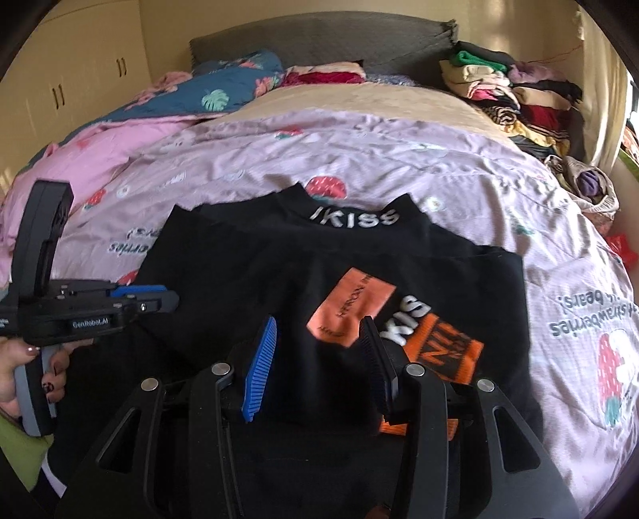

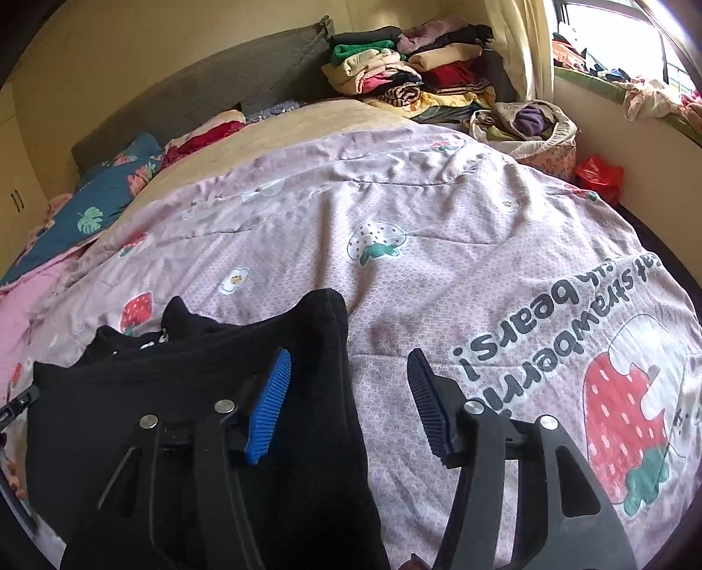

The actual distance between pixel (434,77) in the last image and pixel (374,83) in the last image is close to 322 mm.
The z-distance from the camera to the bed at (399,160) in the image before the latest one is 376 mm.
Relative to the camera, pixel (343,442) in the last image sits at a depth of 110 mm.
